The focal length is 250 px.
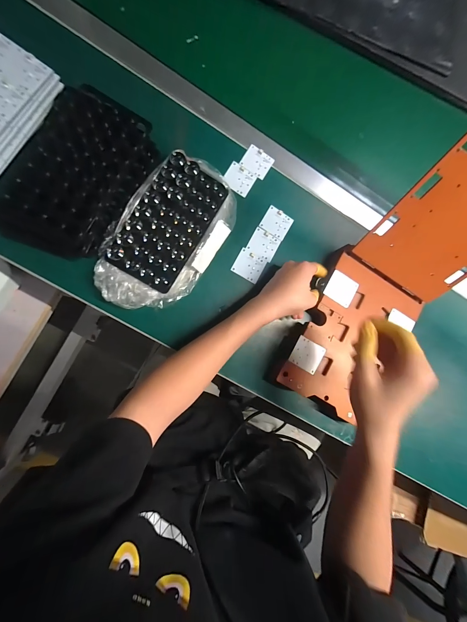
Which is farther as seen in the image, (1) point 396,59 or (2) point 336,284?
(1) point 396,59

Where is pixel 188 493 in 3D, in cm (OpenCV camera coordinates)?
(-6.1, 25.2, 33.8)

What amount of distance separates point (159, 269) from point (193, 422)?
26.4 centimetres

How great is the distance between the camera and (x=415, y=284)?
1.282 ft

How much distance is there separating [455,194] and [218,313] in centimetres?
34.9

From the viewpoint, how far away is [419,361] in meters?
0.24

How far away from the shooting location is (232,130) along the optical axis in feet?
1.38

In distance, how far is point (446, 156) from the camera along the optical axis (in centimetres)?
29.3

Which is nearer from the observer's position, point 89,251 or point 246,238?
point 89,251

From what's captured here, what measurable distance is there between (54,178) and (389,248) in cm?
46.9

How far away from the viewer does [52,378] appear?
84.6 cm

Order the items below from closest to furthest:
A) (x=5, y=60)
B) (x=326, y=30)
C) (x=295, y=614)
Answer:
(x=295, y=614) < (x=5, y=60) < (x=326, y=30)

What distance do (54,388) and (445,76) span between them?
1.32 m

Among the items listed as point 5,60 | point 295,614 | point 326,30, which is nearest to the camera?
point 295,614

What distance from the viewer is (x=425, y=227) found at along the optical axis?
0.34m

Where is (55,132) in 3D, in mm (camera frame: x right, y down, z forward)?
(-222, -222, 305)

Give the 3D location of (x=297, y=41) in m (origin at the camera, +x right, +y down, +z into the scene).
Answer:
(0.156, -0.653, 0.596)

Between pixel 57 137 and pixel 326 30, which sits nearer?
pixel 57 137

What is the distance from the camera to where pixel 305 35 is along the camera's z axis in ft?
1.92

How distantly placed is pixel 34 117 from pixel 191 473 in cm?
53.6

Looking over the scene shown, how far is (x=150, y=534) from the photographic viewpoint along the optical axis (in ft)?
0.73

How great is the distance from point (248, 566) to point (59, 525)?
0.20 metres

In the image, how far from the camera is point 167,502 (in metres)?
0.26
